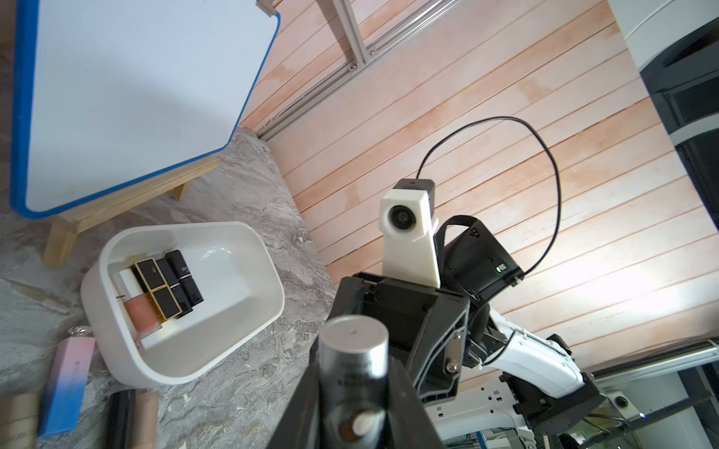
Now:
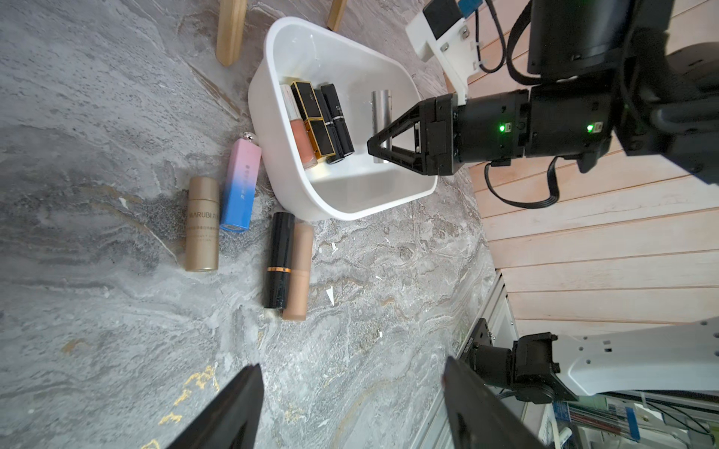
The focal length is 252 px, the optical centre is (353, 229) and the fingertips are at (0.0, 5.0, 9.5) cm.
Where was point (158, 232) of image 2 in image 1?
out of view
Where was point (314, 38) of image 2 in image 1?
[153, 233]
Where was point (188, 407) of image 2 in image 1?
out of view
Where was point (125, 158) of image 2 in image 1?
out of view
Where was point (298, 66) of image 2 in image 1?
[139, 248]
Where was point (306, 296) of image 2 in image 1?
out of view
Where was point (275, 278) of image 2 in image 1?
out of view
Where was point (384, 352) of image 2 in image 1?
out of view
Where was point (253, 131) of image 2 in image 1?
[86, 320]
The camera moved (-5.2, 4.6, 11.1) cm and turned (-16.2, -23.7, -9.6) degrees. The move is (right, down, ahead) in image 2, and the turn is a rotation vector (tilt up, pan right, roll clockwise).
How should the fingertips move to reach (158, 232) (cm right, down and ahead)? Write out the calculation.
Same point in image 1: out of view, so can't triangulate
Depth by eye ≈ 17.1 cm
Right of the camera = (x − centre x) × depth ÷ focal length = (158 − 353) × 17.1 ÷ 252 = -13.2 cm
Down from the camera = (y − centre y) × depth ÷ focal length = (232 − 229) × 17.1 ÷ 252 = 0.2 cm
Offset = (right, down, depth) − fingertips = (-13.2, 0.2, 17.1) − (0.0, 5.0, 9.5) = (-13.2, -4.8, 7.6) cm
Between the fingers? no
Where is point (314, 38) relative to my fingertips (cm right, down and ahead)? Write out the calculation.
Same point in image 1: (153, 233)
Lens distortion: small, but non-square pixels can throw off triangulation
Depth by eye ≈ 22.3 cm
Right of the camera ≈ -3.4 cm
Down from the camera ≈ -15.9 cm
Offset = (right, down, depth) − fingertips = (-3.4, -15.9, 22.3) − (0.0, 5.0, 9.5) = (-3.4, -20.9, 12.8) cm
Between the fingers? no
